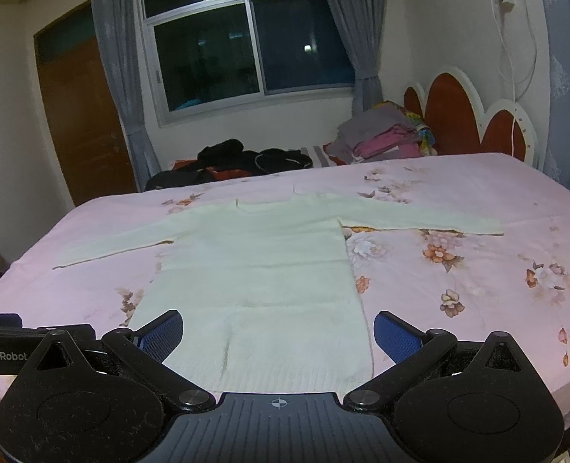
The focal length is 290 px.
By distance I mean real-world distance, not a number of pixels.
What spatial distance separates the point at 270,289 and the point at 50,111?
2.885 m

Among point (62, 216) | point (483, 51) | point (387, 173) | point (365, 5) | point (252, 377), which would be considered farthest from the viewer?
point (62, 216)

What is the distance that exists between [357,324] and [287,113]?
6.829 ft

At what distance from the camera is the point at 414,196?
0.689 meters

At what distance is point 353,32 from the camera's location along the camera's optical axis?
177.0cm

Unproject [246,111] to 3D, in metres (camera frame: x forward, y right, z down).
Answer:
(2.142, -0.300, -0.953)

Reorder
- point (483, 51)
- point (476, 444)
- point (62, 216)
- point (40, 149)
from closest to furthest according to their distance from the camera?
1. point (476, 444)
2. point (483, 51)
3. point (40, 149)
4. point (62, 216)

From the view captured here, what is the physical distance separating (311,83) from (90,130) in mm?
1958

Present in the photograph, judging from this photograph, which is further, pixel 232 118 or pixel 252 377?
pixel 232 118

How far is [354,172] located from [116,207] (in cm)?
79.9

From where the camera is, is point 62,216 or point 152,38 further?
point 62,216

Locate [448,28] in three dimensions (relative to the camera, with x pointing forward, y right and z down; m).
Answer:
(1.243, 1.017, -1.265)

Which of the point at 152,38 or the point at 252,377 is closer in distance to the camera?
the point at 252,377

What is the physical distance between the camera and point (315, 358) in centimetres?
33.1

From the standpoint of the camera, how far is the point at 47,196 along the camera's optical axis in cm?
205.8

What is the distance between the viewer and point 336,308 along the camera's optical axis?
0.400 m

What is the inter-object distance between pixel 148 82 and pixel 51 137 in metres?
1.167

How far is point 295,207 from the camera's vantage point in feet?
2.305

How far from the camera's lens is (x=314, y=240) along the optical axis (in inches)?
22.33

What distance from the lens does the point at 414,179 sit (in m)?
0.778

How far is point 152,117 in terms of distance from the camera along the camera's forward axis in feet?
6.860

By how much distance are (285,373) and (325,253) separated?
0.255m

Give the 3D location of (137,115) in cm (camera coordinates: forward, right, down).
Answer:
(196.8, -116.8, -94.4)
